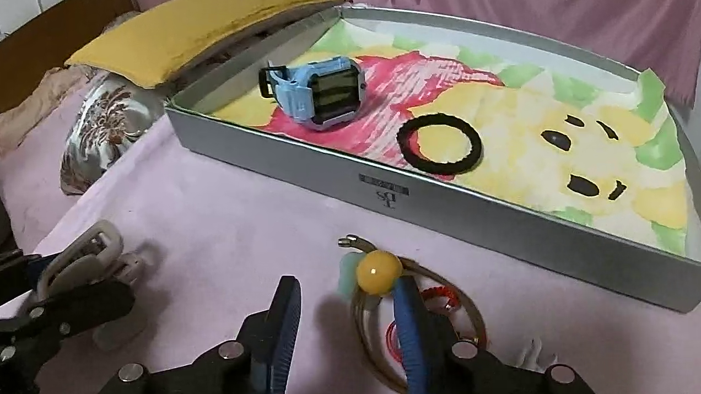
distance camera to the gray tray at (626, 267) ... 10.6 cm
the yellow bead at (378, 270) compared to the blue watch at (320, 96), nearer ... The yellow bead
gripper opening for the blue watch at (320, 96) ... 5.9 cm
